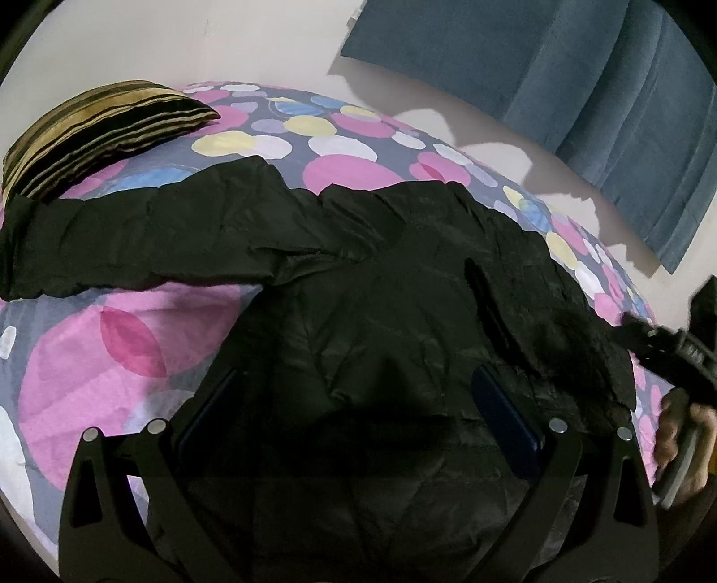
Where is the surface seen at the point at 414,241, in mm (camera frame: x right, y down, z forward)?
(59, -53, 288)

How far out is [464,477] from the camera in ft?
0.395

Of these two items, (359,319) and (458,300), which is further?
(458,300)

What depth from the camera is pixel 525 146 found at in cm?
65.9

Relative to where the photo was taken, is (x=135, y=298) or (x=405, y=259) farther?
(x=405, y=259)

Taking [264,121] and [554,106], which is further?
[554,106]

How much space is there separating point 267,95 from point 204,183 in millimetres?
499

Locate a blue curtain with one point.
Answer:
(560, 81)

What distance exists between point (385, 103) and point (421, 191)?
0.544 m

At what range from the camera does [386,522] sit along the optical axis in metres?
0.099

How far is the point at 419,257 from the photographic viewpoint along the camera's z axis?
0.894 feet

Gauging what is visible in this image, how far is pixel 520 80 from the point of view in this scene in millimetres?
449

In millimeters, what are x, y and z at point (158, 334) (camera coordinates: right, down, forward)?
(-143, 31, 158)

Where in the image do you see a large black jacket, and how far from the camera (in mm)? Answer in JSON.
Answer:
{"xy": [368, 323], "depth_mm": 191}

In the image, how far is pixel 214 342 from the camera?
17.3 cm

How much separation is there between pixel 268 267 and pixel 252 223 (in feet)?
0.150

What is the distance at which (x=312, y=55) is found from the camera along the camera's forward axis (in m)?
0.602

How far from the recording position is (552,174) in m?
0.687

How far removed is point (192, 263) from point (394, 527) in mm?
203
